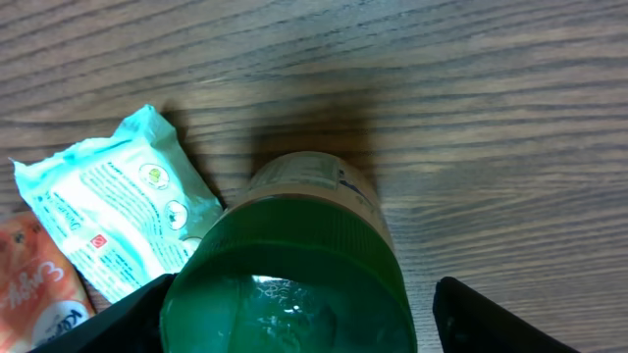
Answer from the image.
If the green-lidded round jar were packed so it is in the same image column as the teal packet at [123, 202], would that mean pushing it left?
Yes.

If a tool must reach the green-lidded round jar from the side not facing the teal packet at [123, 202], is that right or left, from the camera's view?
Right.

To bring the camera into contact with one of the green-lidded round jar or the teal packet at [123, 202], which needs less travel?
The green-lidded round jar.

